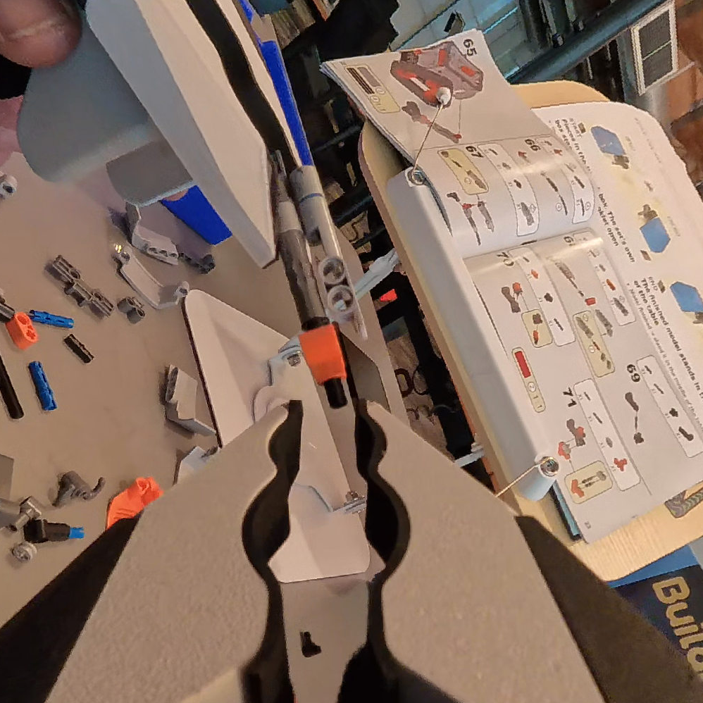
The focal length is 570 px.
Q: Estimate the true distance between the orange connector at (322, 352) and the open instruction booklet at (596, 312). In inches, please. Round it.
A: 12 inches
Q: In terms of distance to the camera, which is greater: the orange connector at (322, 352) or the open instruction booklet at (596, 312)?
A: the open instruction booklet
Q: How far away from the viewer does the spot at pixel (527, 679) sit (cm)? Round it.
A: 6 centimeters
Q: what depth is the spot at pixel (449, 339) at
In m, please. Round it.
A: 0.35 meters
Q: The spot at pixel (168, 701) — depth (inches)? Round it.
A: 2 inches
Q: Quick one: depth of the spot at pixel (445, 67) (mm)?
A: 461 millimeters
